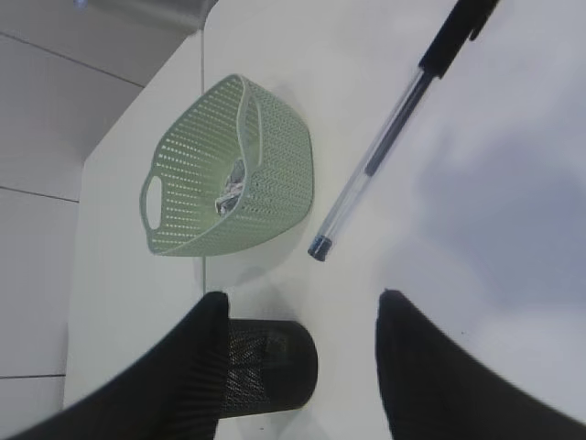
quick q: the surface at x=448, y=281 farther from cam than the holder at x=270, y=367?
no
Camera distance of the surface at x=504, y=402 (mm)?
around 70 mm
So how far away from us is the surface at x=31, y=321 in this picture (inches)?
around 37.1 in
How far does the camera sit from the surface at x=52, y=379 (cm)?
around 93.6 cm
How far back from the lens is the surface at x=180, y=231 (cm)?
around 54.6 cm
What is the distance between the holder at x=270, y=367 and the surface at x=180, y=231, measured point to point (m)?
around 0.231 m
